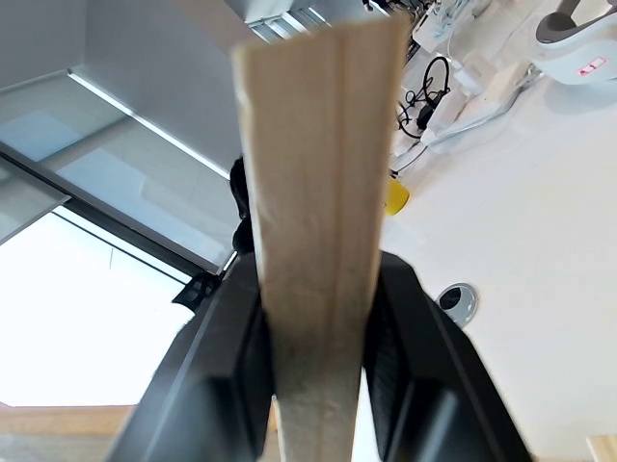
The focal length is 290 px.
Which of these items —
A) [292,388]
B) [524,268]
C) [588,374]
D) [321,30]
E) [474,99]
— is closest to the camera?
[321,30]

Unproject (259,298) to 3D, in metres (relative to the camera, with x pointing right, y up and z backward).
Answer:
(-0.012, -0.012, -0.065)

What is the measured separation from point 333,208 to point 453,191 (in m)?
0.458

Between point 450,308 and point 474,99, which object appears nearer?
point 450,308

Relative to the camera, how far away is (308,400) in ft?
0.261

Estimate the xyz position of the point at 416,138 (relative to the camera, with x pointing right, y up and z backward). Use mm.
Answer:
(254, 261, -716)

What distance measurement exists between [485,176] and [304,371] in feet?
1.394

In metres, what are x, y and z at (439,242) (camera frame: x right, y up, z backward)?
(0.175, 0.004, -0.407)

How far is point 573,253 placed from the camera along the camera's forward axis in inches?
9.28

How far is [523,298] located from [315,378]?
9.92 inches

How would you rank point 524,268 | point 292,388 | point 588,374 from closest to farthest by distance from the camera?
point 292,388, point 588,374, point 524,268

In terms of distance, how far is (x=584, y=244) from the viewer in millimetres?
231

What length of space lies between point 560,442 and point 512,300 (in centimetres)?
11.4

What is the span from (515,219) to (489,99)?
10.53 inches

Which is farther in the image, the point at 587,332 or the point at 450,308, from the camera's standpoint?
the point at 450,308

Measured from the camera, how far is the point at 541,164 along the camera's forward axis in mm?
324

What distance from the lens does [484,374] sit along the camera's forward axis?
0.180 feet

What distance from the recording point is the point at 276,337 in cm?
6.7

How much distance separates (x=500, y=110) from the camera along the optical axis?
45.1 centimetres

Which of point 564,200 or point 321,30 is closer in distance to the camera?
point 321,30

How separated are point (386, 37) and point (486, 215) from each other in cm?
36.7

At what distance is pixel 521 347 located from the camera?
0.230m

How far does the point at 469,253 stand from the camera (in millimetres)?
343
